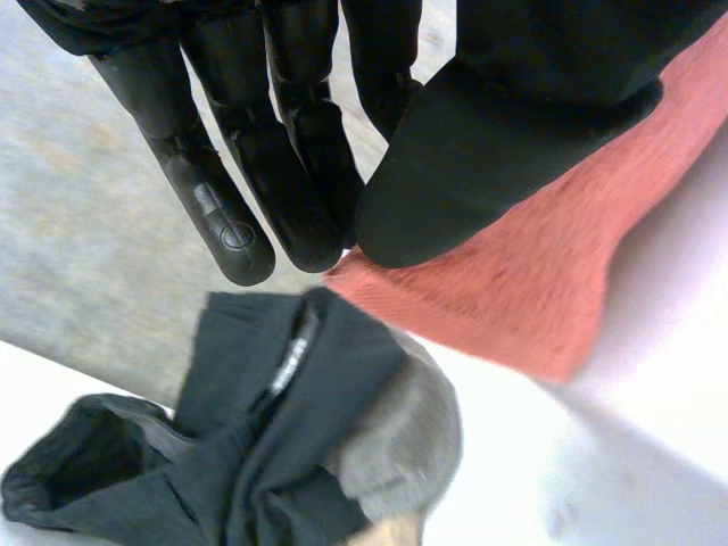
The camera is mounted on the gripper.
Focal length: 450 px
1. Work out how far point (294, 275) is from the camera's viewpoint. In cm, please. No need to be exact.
78 cm
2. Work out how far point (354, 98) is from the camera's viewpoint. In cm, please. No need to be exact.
75 cm
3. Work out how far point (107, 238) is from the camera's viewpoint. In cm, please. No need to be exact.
67 cm
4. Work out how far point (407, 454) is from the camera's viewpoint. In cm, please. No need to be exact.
33 cm
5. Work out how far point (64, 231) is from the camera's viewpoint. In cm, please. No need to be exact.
65 cm
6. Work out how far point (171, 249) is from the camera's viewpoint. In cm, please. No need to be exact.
70 cm
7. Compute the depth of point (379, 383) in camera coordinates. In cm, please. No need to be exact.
36 cm
